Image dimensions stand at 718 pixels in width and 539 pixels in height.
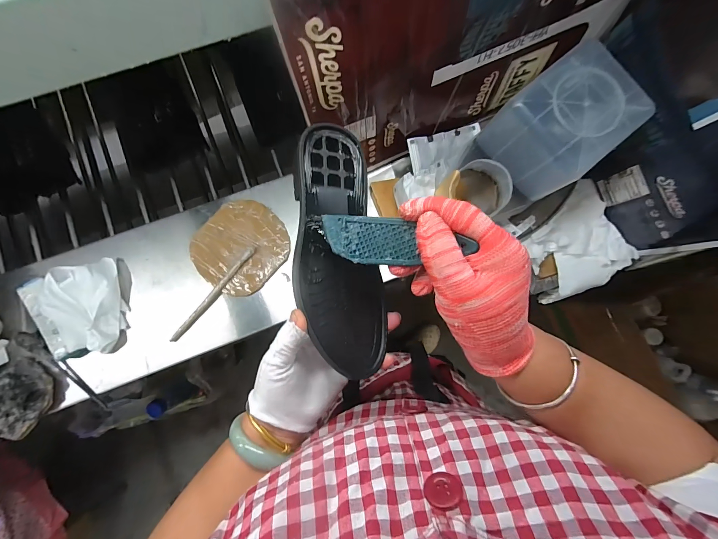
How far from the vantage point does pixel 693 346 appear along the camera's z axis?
1.029 meters

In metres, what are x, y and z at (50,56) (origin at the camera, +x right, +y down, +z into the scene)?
(-0.265, -0.183, 0.277)

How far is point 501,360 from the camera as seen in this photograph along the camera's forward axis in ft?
0.722

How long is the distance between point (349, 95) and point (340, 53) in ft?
0.173

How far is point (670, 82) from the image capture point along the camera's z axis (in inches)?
15.83

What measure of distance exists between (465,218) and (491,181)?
35.5 cm

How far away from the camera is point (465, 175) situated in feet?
1.697

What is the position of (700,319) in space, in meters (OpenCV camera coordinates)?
(1.048, 0.152, 0.988)

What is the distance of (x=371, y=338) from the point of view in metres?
0.287

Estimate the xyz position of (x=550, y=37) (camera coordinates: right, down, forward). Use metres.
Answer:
(0.263, -0.319, 0.442)

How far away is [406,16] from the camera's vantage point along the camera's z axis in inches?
12.89

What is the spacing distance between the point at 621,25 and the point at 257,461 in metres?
0.695

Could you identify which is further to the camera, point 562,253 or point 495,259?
point 562,253

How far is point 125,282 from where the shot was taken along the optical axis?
1.801ft

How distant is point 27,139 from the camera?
1.745ft

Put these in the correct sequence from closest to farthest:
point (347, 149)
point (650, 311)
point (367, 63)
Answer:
point (347, 149) < point (367, 63) < point (650, 311)

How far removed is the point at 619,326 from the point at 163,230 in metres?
1.128

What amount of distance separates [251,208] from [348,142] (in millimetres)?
321

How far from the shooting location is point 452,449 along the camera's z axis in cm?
22.8

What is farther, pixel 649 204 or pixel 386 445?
pixel 649 204

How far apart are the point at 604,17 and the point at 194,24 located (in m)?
0.536

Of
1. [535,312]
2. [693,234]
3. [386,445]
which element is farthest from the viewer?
[535,312]
